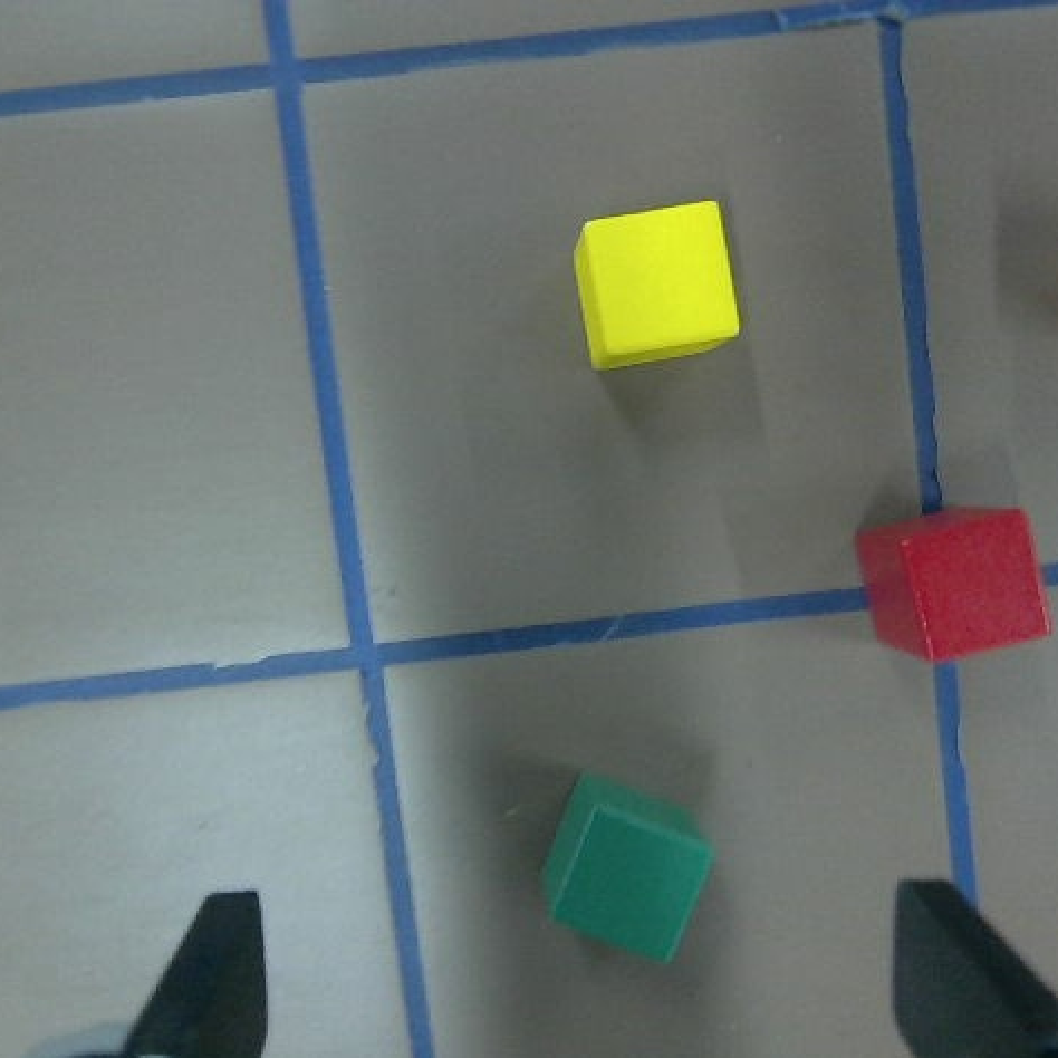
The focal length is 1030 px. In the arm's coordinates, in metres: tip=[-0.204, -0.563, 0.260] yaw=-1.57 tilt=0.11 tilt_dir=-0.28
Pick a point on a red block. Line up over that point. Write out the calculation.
Red block: at (954, 574)
Spot straight below the gripper: (506, 673)
Gap right in the picture ≈ 0.164 m
Gap up in the picture ≈ 0.040 m
Picture right, in the arm's axes = (cos(yaw), sin(yaw)) = (cos(-1.57), sin(-1.57)) = (0.001, -1.000)
Picture up, in the arm's axes = (-sin(yaw), cos(yaw)) = (1.000, 0.001)
Move = gap right × picture right + gap up × picture up = 0.164 × (0.001, -1.000) + 0.040 × (1.000, 0.001) = (0.040, -0.164) m
New position = tip + move = (-0.204, -0.563) + (0.040, -0.164) = (-0.164, -0.727) m
Distance to move = √(0.040² + (-0.164)²) = 0.169 m
Lined up before moving (within 0.02 m)? 0.169 ≥ 0.02, so no
